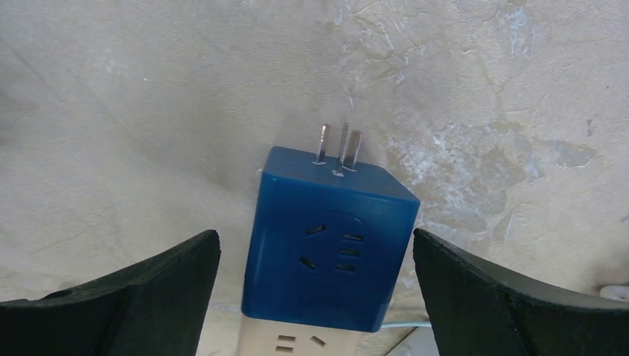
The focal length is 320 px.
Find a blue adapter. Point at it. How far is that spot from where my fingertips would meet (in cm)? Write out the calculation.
Where the fingertips would meet: pixel (316, 239), depth ≈ 14.8 cm
Blue adapter: pixel (337, 209), depth ≈ 11.6 cm
Forward = object depth − fingertip depth = 11.6 − 14.8 = -3.2 cm
Right of the fingertips ≈ 0.8 cm
Down from the fingertips ≈ -1.6 cm
Straight-line distance = √(forward² + right² + down²) = √((-3.2)² + 0.8² + (-1.6)²) = 3.7 cm
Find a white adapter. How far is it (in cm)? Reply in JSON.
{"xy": [269, 337], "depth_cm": 14.3}
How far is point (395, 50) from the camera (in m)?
0.149
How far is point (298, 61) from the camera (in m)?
0.150
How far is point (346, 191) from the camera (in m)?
0.115
